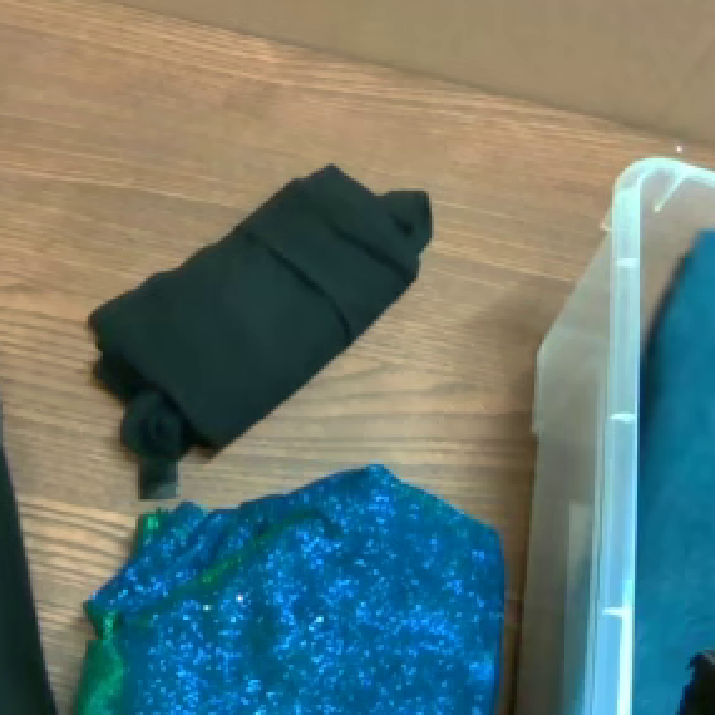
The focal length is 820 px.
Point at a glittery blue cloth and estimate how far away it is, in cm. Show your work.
Location: (292, 666)
Edge pixels: (89, 653), (500, 653)
Span in the image = 500 − 89 = 411 px
Physical span ≈ 17.4 cm
Depth = focal length × physical span ÷ span in the image = 820 × 17.4 ÷ 411 = 34.7 cm
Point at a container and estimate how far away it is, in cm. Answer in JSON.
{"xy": [676, 199], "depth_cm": 40.1}
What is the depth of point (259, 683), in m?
0.315
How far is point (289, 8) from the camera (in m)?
0.578
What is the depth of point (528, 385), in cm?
48.7
